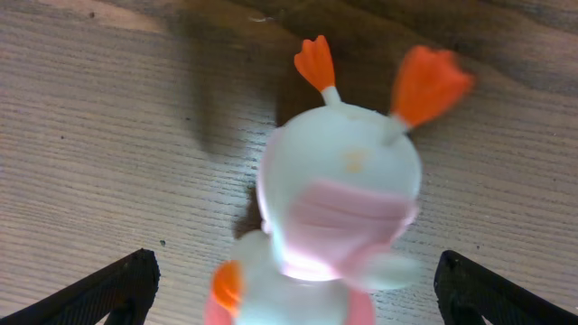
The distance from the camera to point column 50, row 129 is 134 millimetres.
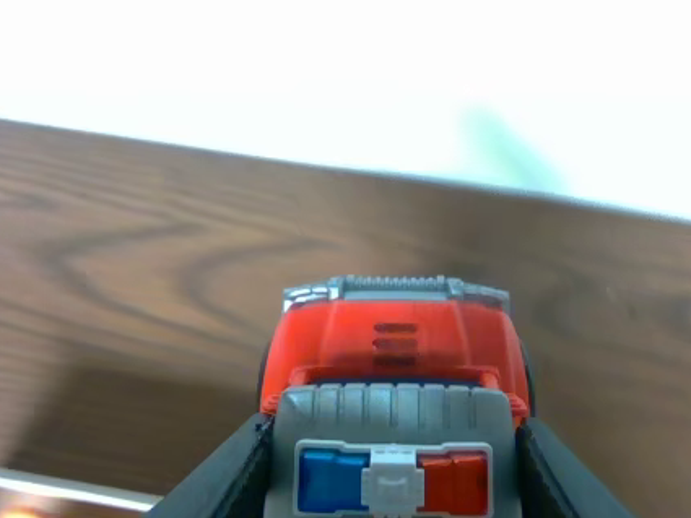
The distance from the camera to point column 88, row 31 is 327 millimetres.
